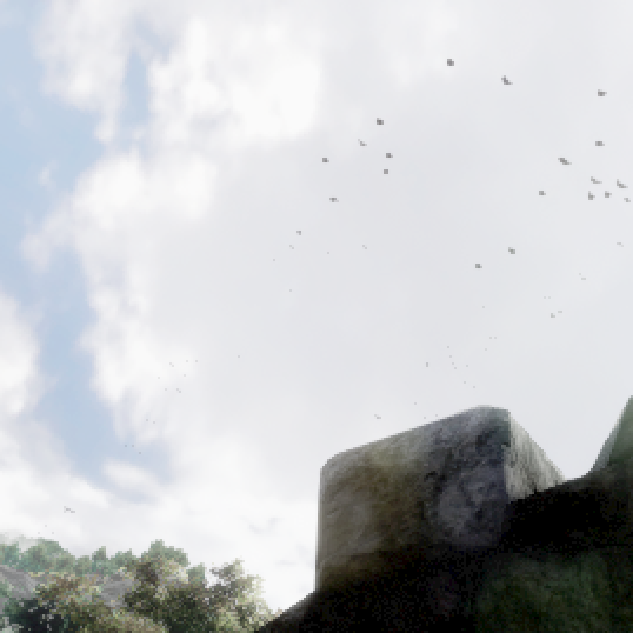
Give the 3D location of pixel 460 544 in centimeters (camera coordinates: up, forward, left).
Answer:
(-62, 194, -39)

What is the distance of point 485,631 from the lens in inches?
68.7

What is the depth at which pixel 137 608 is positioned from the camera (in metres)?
28.7

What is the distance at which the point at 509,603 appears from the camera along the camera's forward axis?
175cm

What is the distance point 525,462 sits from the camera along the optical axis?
2.11 metres

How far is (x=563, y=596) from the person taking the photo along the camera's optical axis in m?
1.66

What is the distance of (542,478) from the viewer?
2.17 meters

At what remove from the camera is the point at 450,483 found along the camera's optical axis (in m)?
2.07

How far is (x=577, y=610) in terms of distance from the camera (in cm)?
162

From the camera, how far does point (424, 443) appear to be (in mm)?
2204
